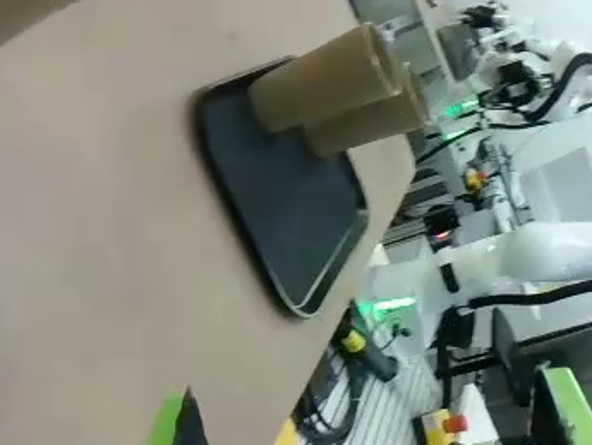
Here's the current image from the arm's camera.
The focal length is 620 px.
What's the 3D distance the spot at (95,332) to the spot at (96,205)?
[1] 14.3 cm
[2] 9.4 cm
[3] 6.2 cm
[2]

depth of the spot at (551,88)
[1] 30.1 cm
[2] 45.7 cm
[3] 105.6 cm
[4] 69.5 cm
[3]

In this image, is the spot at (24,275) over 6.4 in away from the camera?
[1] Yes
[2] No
[1]

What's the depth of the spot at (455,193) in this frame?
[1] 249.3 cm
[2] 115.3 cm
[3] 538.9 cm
[1]

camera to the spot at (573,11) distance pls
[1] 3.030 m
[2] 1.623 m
[1]

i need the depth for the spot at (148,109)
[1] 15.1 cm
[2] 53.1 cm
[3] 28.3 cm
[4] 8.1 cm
[2]

